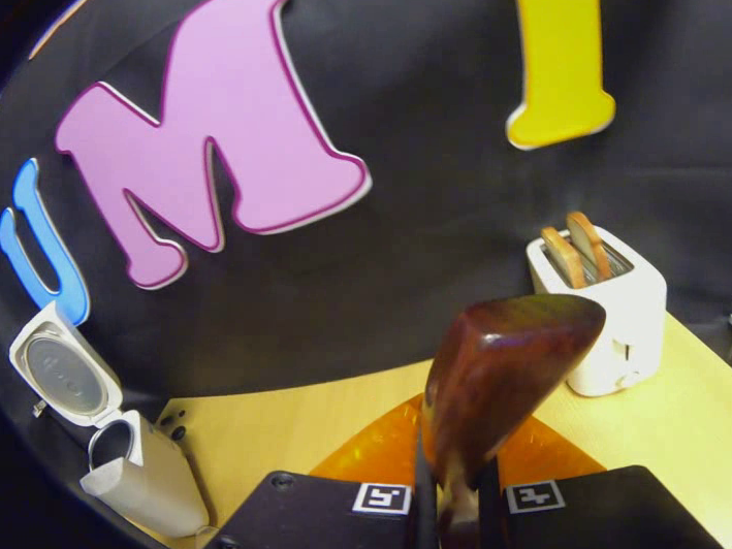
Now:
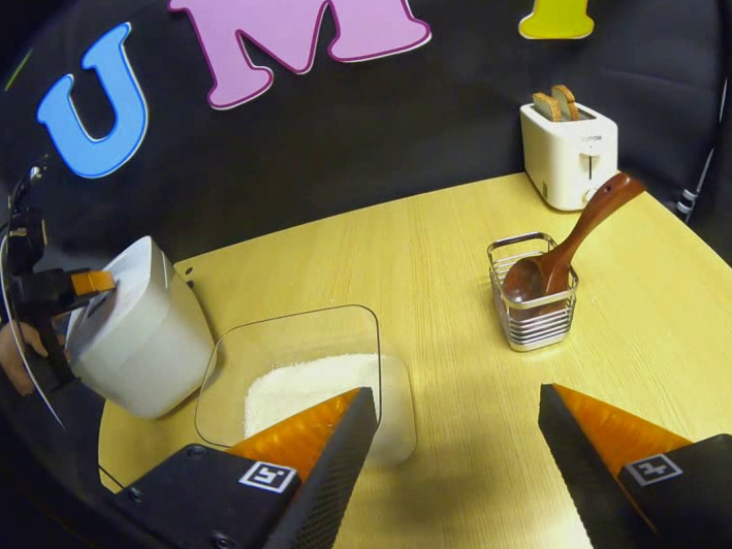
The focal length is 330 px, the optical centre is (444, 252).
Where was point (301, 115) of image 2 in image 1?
[236, 299]
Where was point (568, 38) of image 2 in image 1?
[581, 135]
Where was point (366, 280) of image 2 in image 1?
hidden
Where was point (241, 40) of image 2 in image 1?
[132, 203]
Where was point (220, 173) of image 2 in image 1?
[176, 345]
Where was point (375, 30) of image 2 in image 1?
[286, 180]
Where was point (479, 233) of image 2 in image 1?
hidden
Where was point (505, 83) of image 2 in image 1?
[501, 216]
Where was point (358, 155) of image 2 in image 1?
[321, 334]
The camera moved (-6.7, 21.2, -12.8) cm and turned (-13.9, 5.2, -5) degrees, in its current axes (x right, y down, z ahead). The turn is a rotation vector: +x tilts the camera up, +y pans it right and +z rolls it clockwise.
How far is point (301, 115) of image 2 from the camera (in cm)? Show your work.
In image 1: (236, 299)
Lens distortion: too large to triangulate
Depth ≈ 47.2 cm
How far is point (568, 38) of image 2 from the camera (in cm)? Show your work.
In image 1: (581, 135)
Lens distortion: too large to triangulate
Depth ≈ 45.7 cm
